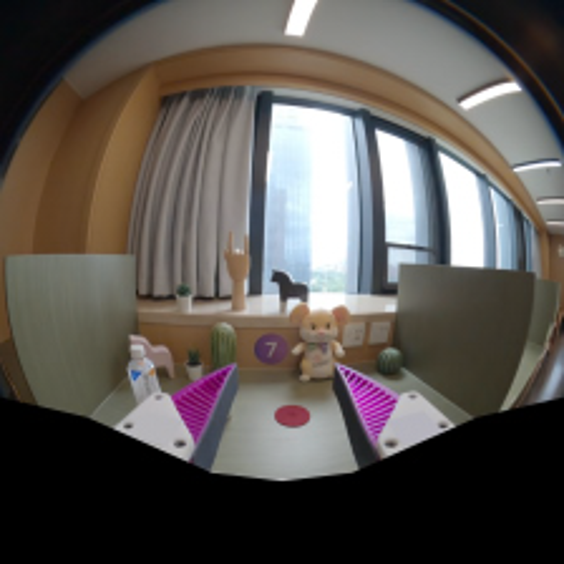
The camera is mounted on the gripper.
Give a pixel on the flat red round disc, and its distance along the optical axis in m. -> [290, 416], 0.48 m
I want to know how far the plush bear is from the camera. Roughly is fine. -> ~0.65 m
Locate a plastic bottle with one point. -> [142, 376]
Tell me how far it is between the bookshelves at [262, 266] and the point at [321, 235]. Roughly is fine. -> no bookshelves visible
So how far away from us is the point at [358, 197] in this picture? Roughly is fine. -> ~1.42 m
